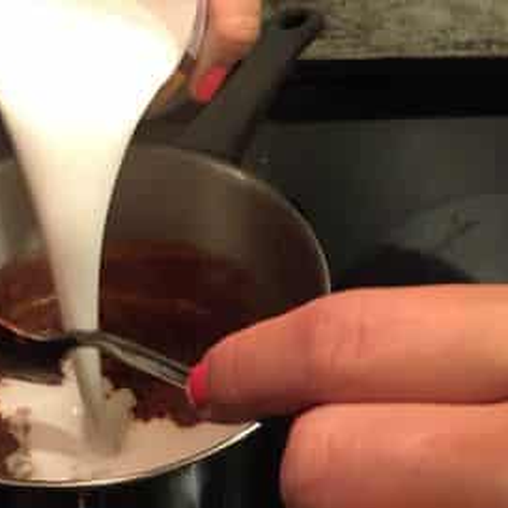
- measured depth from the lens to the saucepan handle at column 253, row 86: 20.6 inches
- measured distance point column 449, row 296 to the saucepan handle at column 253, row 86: 8.5 inches
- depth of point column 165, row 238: 22.9 inches
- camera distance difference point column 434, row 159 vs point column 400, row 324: 10.4 inches
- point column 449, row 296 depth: 13.0 inches
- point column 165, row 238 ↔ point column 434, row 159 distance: 4.7 inches
